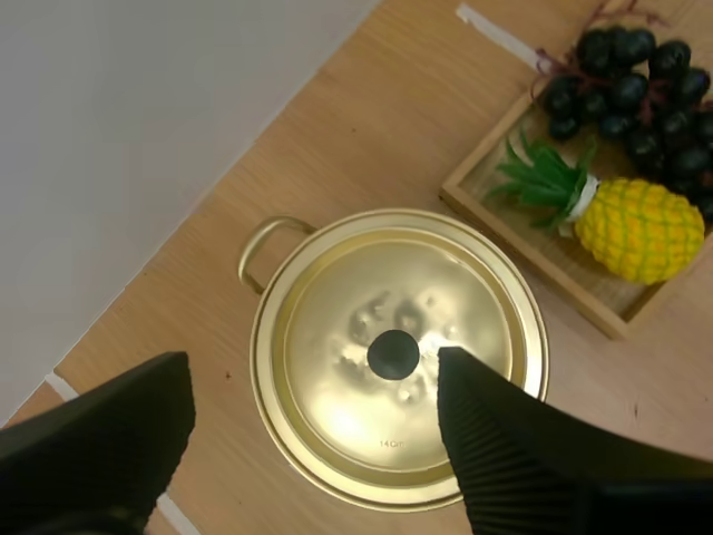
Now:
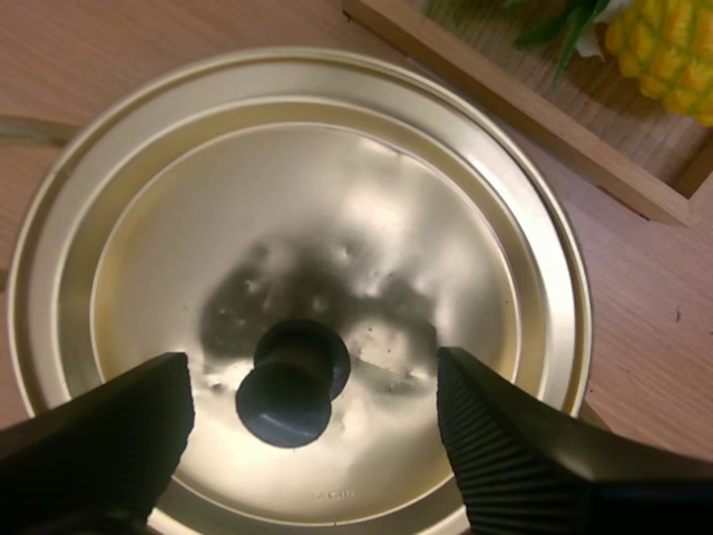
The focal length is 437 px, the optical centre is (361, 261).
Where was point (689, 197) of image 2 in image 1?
[627, 322]
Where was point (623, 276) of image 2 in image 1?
[595, 375]
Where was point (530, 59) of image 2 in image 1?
[538, 234]
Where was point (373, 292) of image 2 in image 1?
[437, 328]
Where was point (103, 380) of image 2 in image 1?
[286, 350]
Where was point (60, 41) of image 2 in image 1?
[288, 189]
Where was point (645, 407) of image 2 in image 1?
hidden
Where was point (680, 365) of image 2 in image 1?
hidden
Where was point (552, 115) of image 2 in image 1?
[545, 263]
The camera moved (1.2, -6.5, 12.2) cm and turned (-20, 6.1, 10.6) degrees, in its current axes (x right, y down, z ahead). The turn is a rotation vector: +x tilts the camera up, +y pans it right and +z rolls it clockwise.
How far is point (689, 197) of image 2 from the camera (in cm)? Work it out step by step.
Match in image 1: (627, 322)
Lens distortion: small
Without the rotation = (627, 322) rotated by (20, -6.1, -10.6) degrees = (566, 124)
Shift in x = 566 - 689 = -123 px
Pixels from centre = 566 - 361 = 205 px
Depth = (focal length × move right - pixels from centre × move ahead) / shift = (437 × 1.2 - 205 × 12.2) / (-123) = (524.4 - 2501) / (-123) = -1976.6 / (-123) = 16.1 cm
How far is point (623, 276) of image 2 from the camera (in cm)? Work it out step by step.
Match in image 1: (595, 375)
Lens distortion: small
Without the rotation = (595, 375) rotated by (20, -6.1, -10.6) degrees = (538, 181)
Shift in y = 181 - 276 = -95 px
Pixels from centre = 181 - 261 = -80 px
Depth = (focal length × move down - pixels from centre × move ahead) / shift = (437 × (-6.5) - (-80) × 12.2) / (-95) = (-2840.5 - (-976)) / (-95) = -1864.5 / (-95) = 19.6 cm
